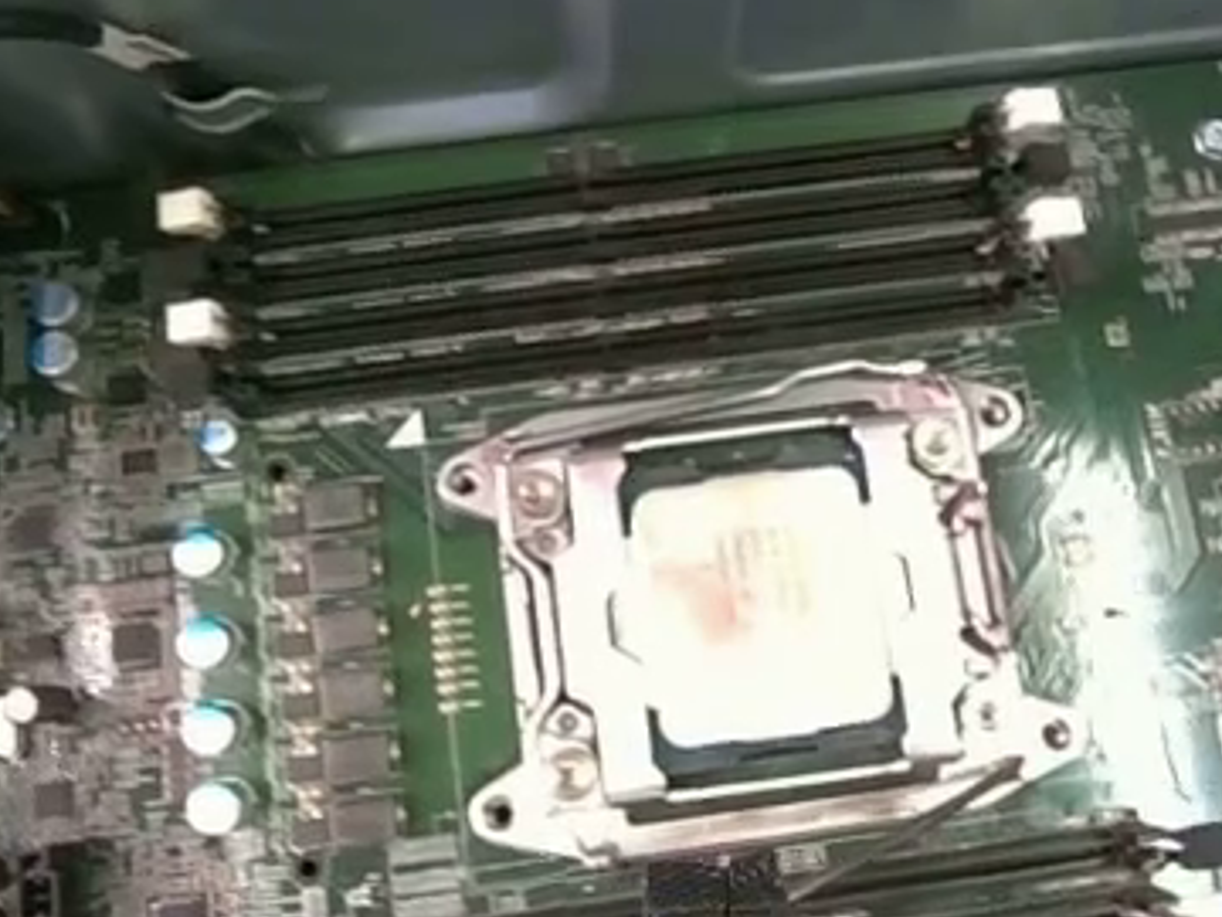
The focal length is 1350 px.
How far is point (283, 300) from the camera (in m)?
0.238
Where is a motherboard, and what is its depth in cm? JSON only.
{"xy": [297, 568], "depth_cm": 23.0}
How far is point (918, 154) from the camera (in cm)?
24.5
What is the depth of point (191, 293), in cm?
22.5
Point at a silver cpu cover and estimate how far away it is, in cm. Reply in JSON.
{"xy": [758, 602], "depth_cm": 22.3}
